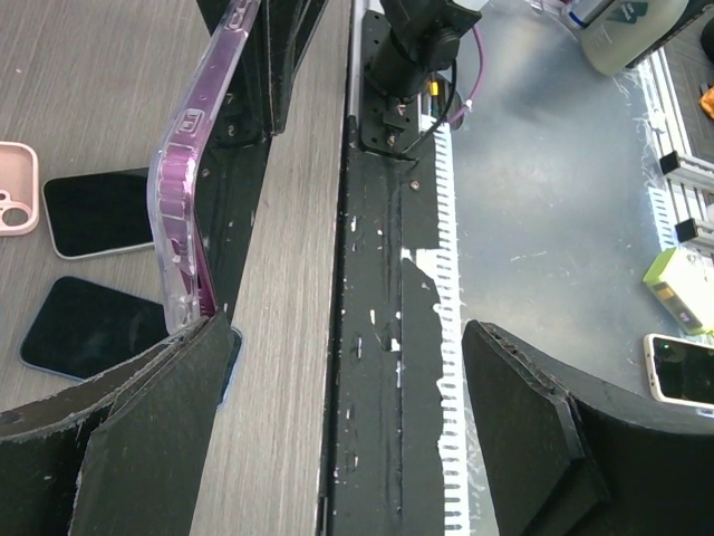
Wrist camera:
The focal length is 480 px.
Give me the depth of pixel <674, 294>. [m]
0.596 metres.
Give me the depth of pixel <623, 63>. [m]
0.721 metres.
Give me the depth of pixel <122, 375>. [m]
0.096 metres.
Give me the depth of pixel <253, 34>. [m]
0.189 metres.
Give me the depth of pixel <127, 408>. [m]
0.083 metres.
Give me the depth of pixel <30, 357>. [m]
0.332 metres.
Depth reading at pixel <675, 166> (m)?
0.704 metres.
